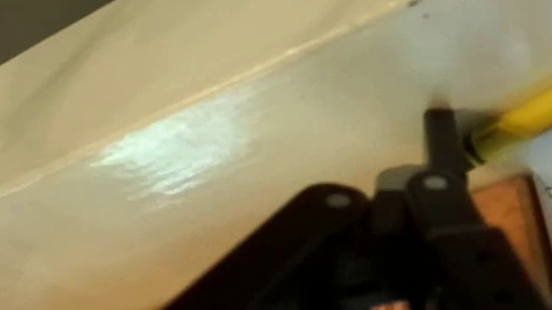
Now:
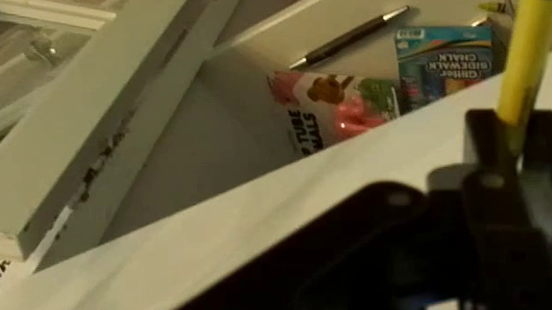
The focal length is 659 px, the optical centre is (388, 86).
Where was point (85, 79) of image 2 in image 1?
out of view
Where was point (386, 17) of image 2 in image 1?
out of view
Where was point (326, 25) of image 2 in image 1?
out of view
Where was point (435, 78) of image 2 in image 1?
out of view
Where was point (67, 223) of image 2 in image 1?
out of view
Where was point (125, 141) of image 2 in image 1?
out of view
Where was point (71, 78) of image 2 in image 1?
out of view
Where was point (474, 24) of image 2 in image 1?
out of view
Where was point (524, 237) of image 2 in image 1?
on the gripper
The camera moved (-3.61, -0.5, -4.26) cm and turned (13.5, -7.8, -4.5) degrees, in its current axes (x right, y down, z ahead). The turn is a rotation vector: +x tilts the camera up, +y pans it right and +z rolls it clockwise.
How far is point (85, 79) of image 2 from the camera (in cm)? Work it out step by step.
In image 1: out of view, so can't triangulate
Depth by eye: about 52.3 cm
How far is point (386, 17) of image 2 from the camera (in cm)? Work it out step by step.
In image 1: out of view, so can't triangulate
Depth by eye: about 60.0 cm
